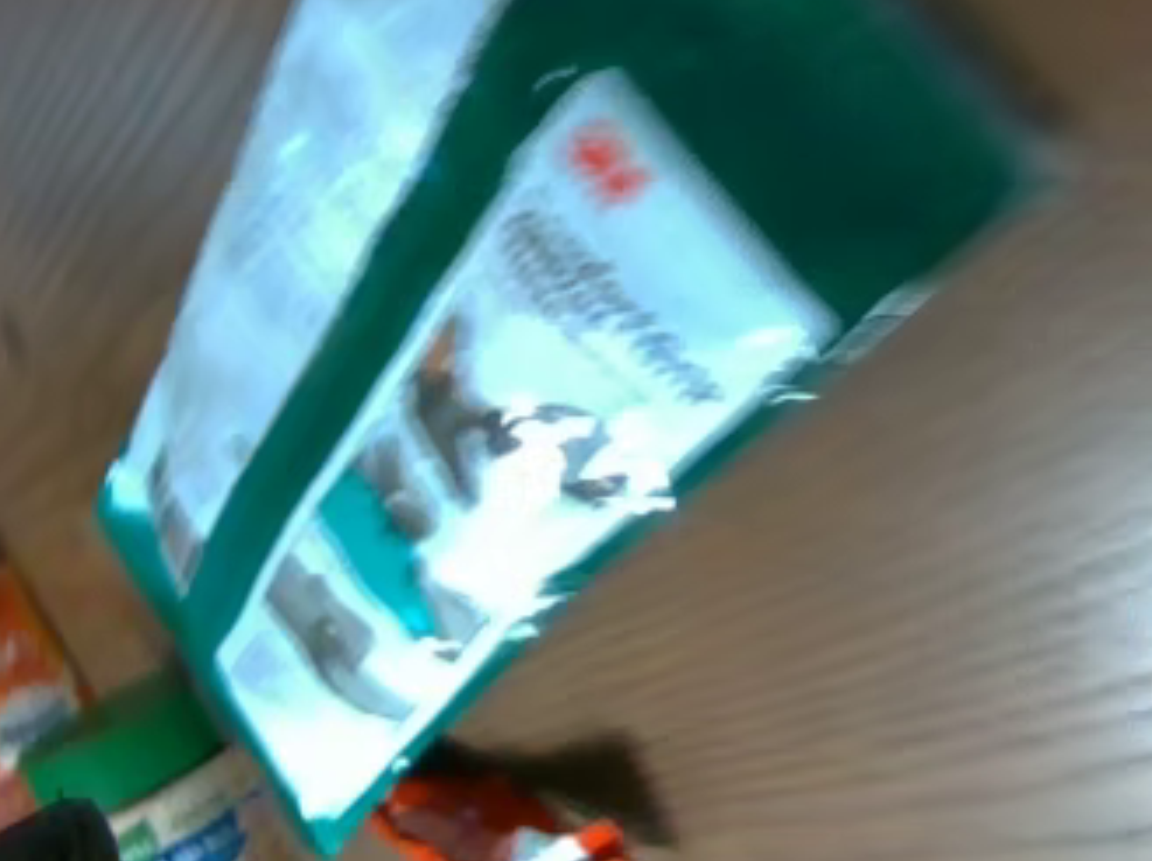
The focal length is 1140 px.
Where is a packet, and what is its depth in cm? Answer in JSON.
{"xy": [621, 166], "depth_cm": 19.7}
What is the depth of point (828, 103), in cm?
17.8
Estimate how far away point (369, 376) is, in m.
0.248
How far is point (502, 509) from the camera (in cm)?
23.5
